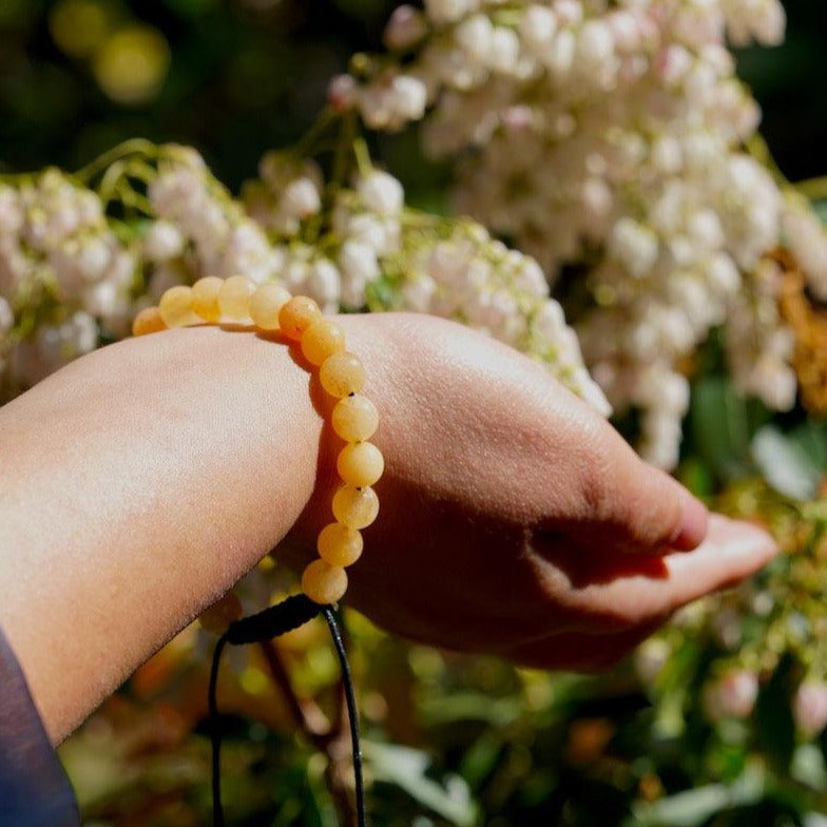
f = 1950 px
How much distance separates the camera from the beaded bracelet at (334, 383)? 0.366 metres
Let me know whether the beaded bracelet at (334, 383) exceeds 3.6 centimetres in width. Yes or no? yes
